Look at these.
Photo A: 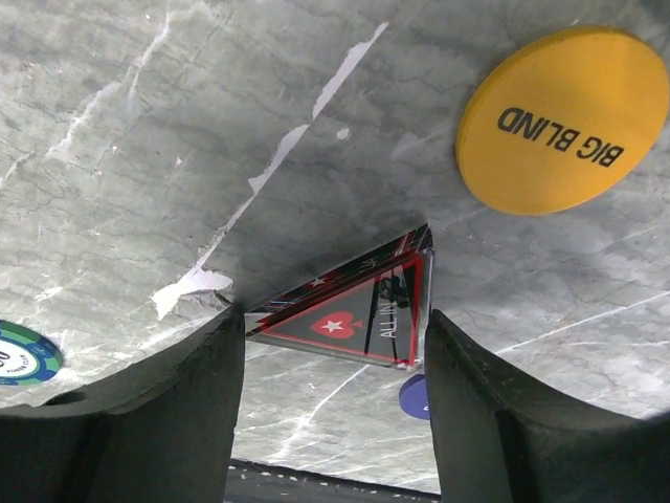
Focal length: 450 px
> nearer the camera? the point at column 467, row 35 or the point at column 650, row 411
The point at column 467, row 35 is nearer the lens.
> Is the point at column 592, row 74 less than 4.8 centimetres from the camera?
No
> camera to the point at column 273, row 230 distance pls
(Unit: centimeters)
About 12.5 centimetres.
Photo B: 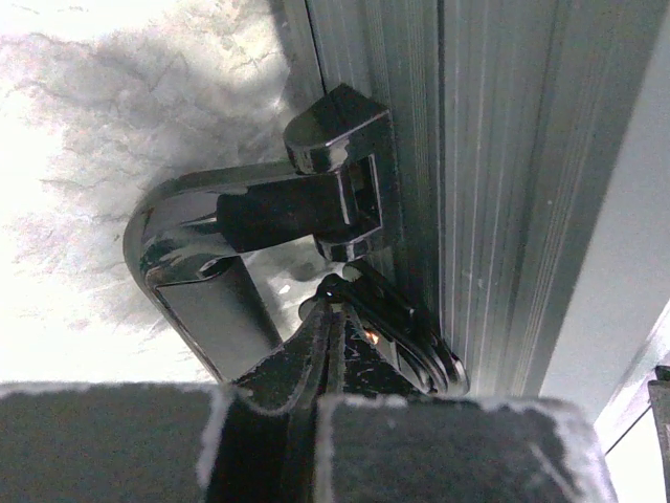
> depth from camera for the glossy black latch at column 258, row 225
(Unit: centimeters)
The depth is 10.2 centimetres.
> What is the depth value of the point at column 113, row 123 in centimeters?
Roughly 10.3 centimetres from the viewpoint.
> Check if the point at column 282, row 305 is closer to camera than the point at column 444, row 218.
No
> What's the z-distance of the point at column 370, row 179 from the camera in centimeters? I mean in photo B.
About 9.7 centimetres from the camera.
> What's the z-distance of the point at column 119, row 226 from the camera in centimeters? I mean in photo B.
About 11.8 centimetres from the camera.
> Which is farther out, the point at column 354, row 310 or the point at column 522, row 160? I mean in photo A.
Probably the point at column 354, row 310.
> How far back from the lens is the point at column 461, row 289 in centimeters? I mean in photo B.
About 10.2 centimetres from the camera.
